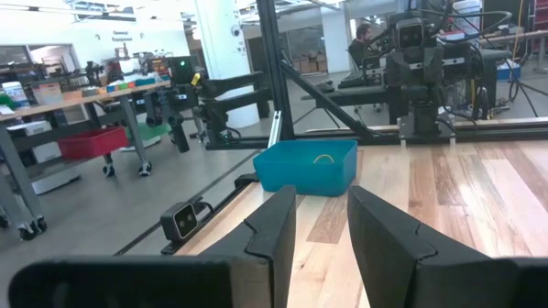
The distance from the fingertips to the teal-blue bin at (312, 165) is 16 inches.
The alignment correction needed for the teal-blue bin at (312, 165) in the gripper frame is 1 inch to the right and 6 inches down.
